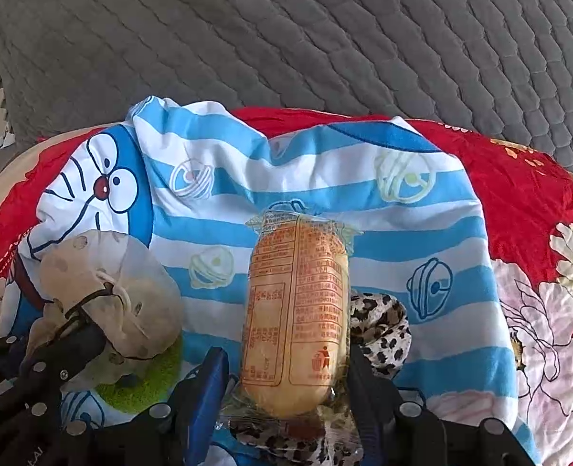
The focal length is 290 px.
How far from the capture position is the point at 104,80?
394mm

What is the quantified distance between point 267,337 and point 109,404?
12.1 centimetres

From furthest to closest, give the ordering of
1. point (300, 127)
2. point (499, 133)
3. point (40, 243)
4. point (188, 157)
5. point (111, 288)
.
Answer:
point (499, 133) > point (300, 127) > point (188, 157) > point (40, 243) > point (111, 288)

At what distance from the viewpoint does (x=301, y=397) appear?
85mm

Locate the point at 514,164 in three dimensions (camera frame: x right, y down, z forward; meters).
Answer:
(0.264, -0.093, 0.260)

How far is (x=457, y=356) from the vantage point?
0.113 meters

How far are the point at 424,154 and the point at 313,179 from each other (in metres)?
0.071

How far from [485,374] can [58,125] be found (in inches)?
28.30

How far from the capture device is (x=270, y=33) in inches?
13.70

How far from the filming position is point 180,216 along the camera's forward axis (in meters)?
0.221

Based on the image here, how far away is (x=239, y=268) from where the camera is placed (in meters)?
0.195

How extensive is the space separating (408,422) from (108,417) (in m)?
0.166

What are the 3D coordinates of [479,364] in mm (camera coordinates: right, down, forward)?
(86, 54, 99)

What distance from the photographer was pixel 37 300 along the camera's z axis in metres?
0.148

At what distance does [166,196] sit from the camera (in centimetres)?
20.9

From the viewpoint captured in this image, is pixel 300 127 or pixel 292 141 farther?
pixel 300 127

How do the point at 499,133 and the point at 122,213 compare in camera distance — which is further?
the point at 499,133

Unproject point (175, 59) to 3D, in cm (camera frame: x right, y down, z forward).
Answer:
(-16.9, -28.0, 37.9)

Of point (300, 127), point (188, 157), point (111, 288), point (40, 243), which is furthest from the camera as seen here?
point (300, 127)

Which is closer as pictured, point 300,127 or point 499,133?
point 300,127

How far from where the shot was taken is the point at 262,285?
116 millimetres

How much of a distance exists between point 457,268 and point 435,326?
35 millimetres

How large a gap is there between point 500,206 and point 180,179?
0.899 ft
